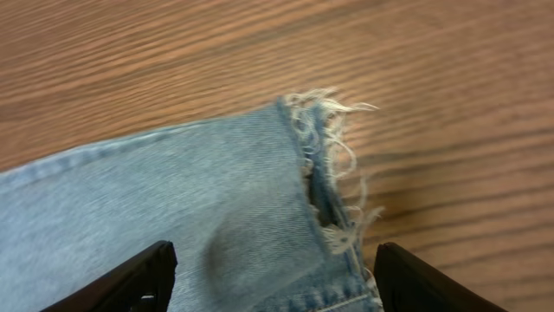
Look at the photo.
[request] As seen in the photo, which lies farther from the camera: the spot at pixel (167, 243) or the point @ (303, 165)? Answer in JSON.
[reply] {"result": "point @ (303, 165)"}
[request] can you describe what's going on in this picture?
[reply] a piece of blue fabric with loose pale threads along one end lies on a brown surface with a wood grain look. two dark gripper tips poke in from the bottom of the view, close to the fabric.
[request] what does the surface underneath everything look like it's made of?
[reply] wood, or something wood-grained
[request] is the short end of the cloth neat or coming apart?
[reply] it's coming apart, with loose threads sticking out.
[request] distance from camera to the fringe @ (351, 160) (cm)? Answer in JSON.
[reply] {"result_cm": 14.7}
